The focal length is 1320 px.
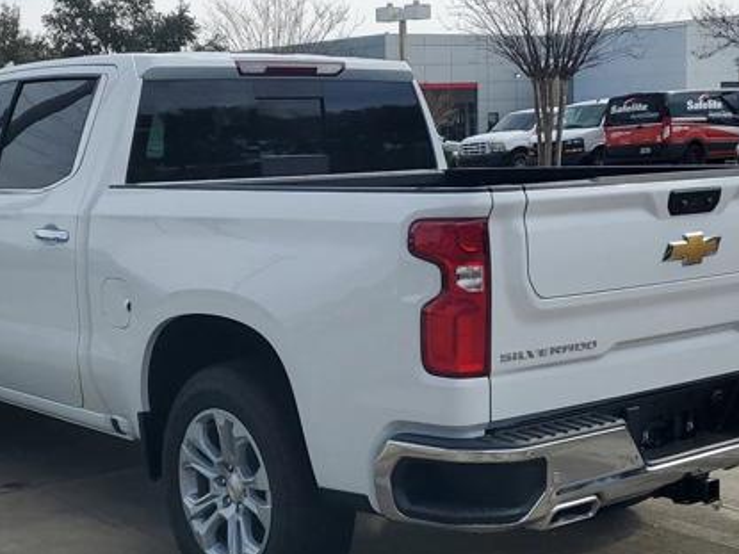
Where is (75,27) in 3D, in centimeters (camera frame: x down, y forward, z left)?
(-984, 5222, 1160)

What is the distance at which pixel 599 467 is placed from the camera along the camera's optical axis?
3902mm

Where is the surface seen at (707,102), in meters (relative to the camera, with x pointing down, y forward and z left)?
(-3.91, 29.96, -7.59)

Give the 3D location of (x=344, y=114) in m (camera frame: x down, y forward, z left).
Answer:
(-0.72, 5.91, 0.11)

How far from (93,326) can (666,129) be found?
2498 cm

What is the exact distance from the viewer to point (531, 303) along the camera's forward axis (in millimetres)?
3815

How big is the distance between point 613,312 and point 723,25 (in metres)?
48.5

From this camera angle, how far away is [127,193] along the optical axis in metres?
4.97

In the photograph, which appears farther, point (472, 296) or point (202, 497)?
point (202, 497)

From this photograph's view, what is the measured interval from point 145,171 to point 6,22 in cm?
5512

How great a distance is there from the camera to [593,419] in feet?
13.0

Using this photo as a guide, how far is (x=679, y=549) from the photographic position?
17.4ft

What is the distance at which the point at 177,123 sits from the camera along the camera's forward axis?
212 inches

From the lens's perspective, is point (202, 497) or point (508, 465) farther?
point (202, 497)

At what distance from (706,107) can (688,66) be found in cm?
3033

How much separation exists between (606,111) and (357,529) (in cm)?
2537

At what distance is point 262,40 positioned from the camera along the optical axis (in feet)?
122

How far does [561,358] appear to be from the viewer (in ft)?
12.9

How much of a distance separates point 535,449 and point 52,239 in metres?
2.41

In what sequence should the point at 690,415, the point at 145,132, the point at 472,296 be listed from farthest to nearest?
the point at 145,132 > the point at 690,415 > the point at 472,296

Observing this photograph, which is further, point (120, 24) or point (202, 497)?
point (120, 24)

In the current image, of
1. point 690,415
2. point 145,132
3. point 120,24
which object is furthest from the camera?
point 120,24

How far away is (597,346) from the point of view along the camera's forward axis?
401 cm
